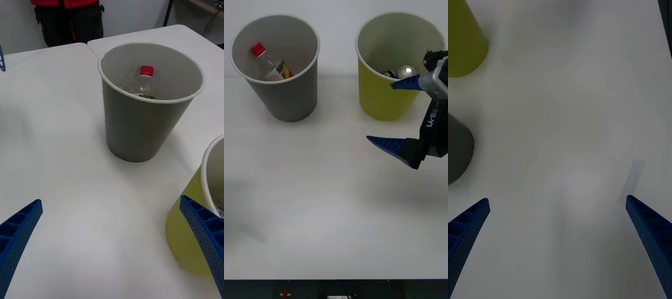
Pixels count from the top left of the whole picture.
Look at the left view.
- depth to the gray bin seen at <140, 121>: 34.5 cm
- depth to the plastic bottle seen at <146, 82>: 44.1 cm
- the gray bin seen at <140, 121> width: 19.1 cm
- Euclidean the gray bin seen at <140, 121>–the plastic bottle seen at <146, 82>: 14.9 cm
